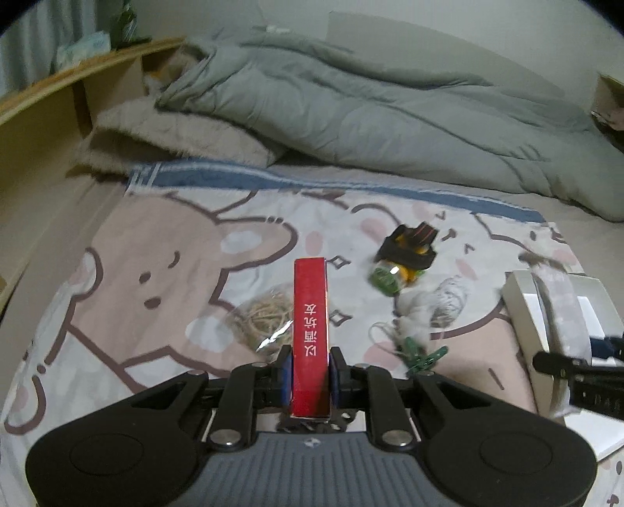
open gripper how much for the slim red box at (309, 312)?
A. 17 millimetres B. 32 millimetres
A.
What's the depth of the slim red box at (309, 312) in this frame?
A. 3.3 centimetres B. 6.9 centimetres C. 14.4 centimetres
C.
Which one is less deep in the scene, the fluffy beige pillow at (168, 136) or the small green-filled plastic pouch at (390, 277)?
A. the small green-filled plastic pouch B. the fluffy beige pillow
A.
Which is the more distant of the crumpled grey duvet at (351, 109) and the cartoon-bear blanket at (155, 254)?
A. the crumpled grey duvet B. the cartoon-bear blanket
A.
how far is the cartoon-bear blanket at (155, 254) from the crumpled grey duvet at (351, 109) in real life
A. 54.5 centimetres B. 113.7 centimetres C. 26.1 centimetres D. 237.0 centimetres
A.
